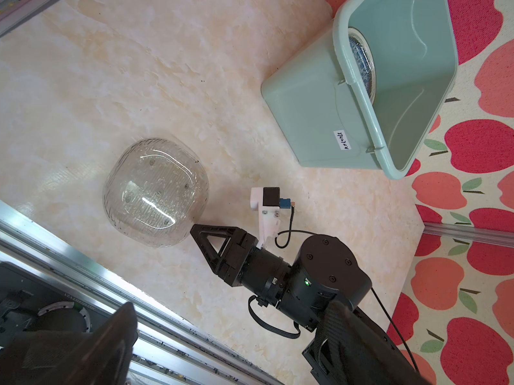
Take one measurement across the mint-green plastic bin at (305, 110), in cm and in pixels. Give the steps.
True size ≈ 37.8 cm
Edge pixels: (261, 89), (450, 89)
Apparent size = 450 − 261 = 189 px
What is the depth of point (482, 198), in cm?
68.2
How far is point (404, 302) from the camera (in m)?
0.796
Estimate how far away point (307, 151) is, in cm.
44.8
